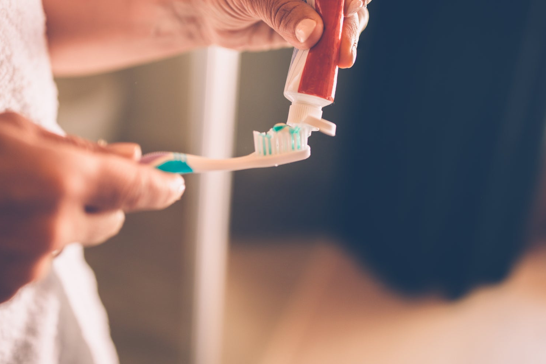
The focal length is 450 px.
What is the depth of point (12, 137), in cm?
15.4
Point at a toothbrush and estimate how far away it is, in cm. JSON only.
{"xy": [263, 154], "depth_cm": 22.4}
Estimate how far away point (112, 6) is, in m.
0.301
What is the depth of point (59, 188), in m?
0.154
